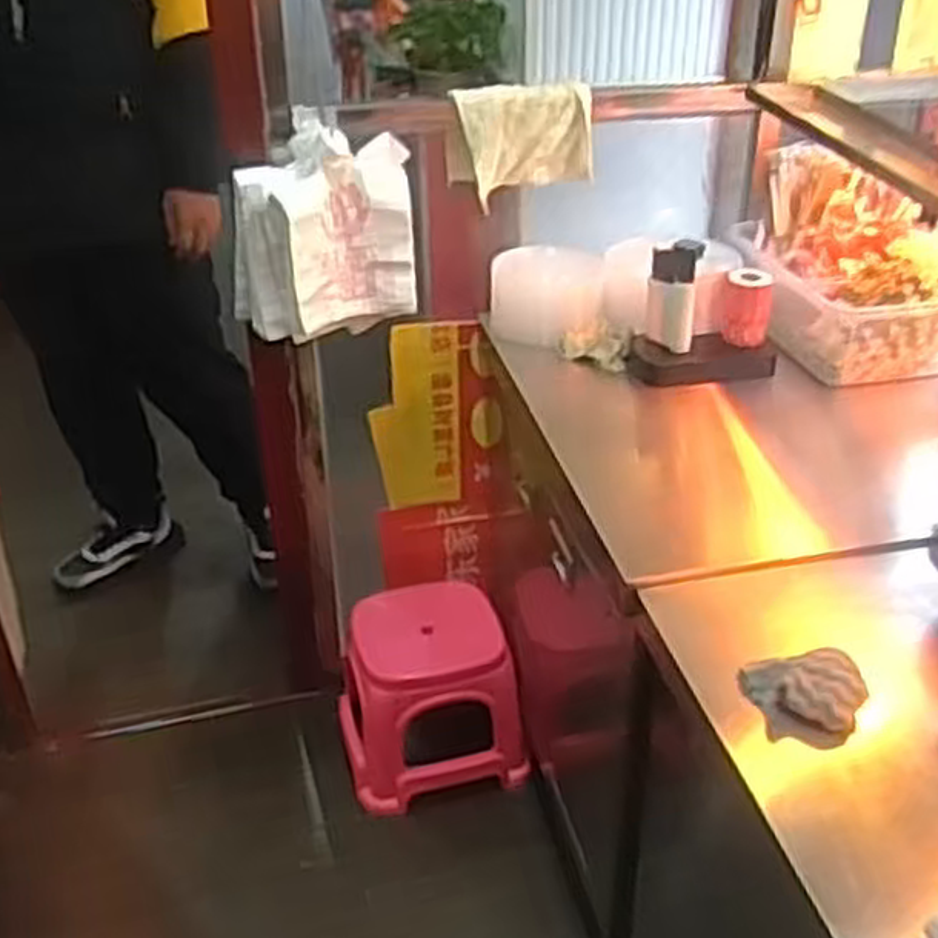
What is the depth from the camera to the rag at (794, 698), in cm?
105.6
